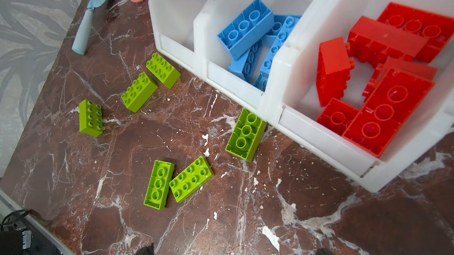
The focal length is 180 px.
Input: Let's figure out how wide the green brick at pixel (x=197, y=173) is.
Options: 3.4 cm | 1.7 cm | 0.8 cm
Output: 3.4 cm
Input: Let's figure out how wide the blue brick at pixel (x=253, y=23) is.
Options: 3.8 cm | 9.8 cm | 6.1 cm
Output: 3.8 cm
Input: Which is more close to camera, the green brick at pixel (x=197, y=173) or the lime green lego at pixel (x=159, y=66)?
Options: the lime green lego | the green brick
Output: the green brick
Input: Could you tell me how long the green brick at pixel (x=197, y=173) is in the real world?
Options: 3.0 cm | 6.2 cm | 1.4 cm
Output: 6.2 cm
